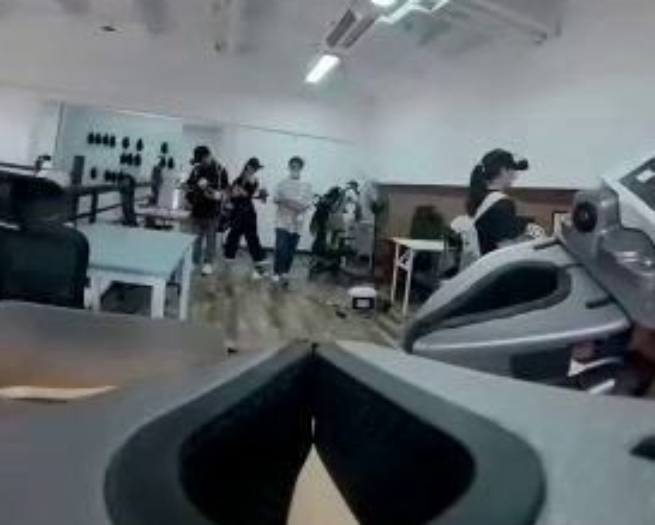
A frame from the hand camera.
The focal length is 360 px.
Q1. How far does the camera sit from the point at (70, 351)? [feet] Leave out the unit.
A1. 1.7

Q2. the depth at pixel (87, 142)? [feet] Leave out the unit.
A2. 15.9

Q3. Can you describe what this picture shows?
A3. A large indoor room with white walls where several people stand around among tables, chairs and equipment, seen past grey and black robotic parts in the foreground.

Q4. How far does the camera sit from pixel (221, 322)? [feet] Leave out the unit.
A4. 9.8

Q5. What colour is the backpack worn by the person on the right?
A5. White or light grey

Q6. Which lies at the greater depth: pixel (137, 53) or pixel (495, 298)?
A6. pixel (137, 53)

